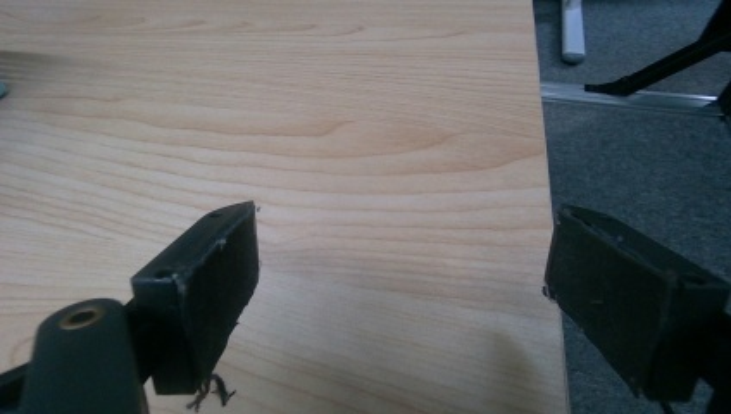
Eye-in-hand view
1. Which of these is closer to the viewer: the point at 97,366 or the point at 97,285?
A) the point at 97,366 B) the point at 97,285
A
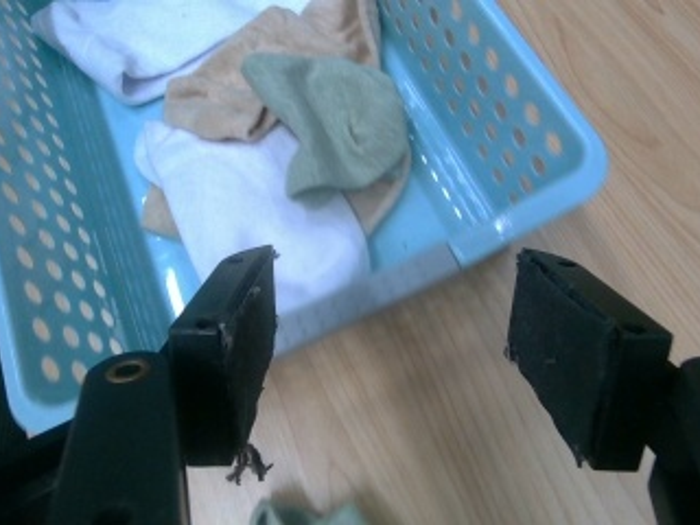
2. Which of these is closer to the viewer: the point at 631,241 or the point at 556,342?
A) the point at 556,342 B) the point at 631,241
A
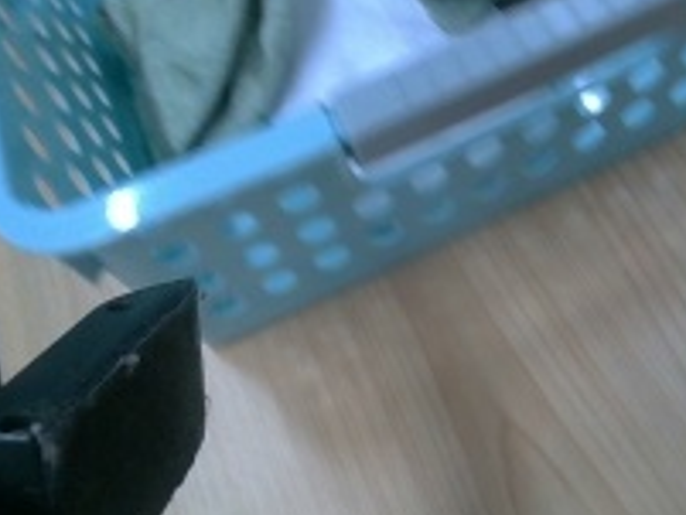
3. Which of these is closer to the viewer: the point at 465,404 or the point at 199,73?
A) the point at 199,73 B) the point at 465,404
B
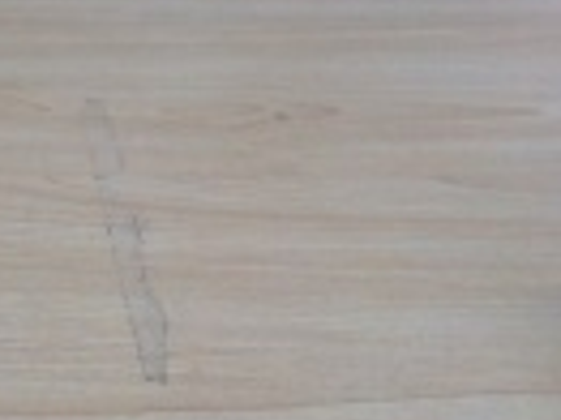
4. Which of these is closer to the viewer: the point at 331,375 or the point at 378,216?
A) the point at 331,375 B) the point at 378,216
A
